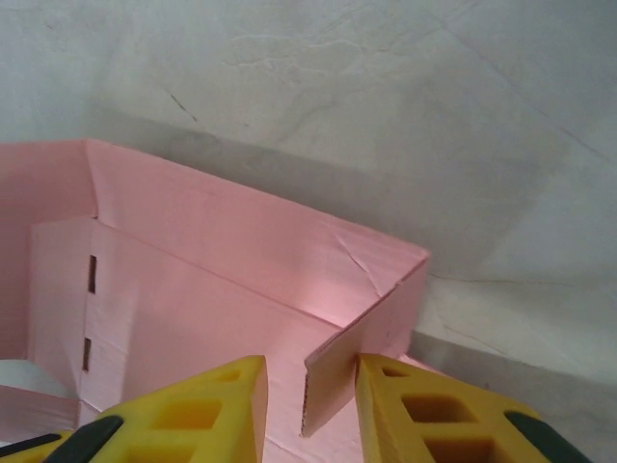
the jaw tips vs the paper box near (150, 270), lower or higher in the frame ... lower
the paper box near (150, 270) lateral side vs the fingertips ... left
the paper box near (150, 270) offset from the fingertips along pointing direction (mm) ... 77
